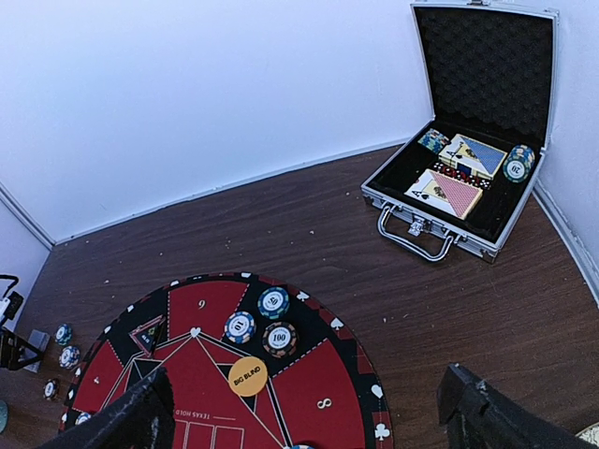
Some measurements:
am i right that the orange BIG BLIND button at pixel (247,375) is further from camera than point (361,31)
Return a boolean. false
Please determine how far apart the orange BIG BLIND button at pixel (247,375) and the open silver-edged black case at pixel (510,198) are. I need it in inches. My estimate is 15.3 in.
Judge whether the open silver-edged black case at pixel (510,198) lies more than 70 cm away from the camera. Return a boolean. false
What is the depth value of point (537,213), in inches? 13.6 in from the camera.
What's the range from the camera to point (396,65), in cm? I'd say 45.8 cm.
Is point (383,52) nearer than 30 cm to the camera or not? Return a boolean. false
